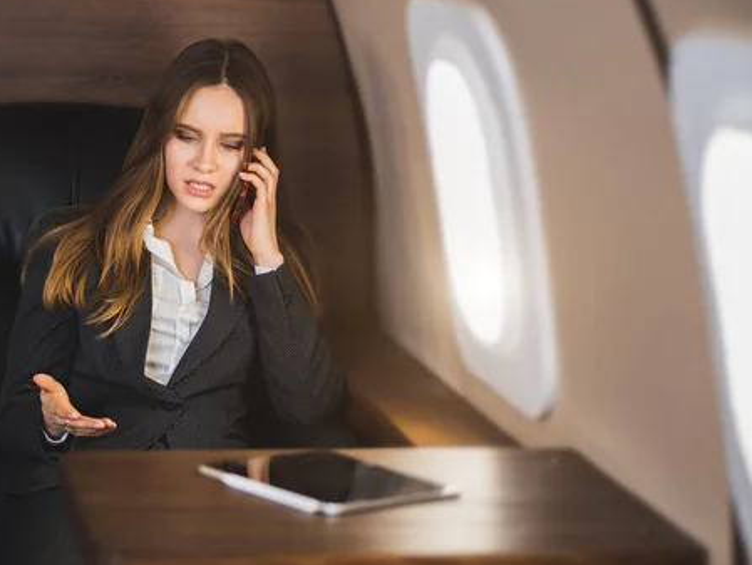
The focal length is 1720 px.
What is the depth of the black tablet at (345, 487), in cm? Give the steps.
Endpoints: (198, 469), (459, 495)
Actual span ≈ 32.1 cm
Span in pixels = √((459 - 198)² + (495 - 469)²) = 262 px
Depth = focal length · actual span / span in pixels = 1720 · 32.1 / 262 = 210.7 cm
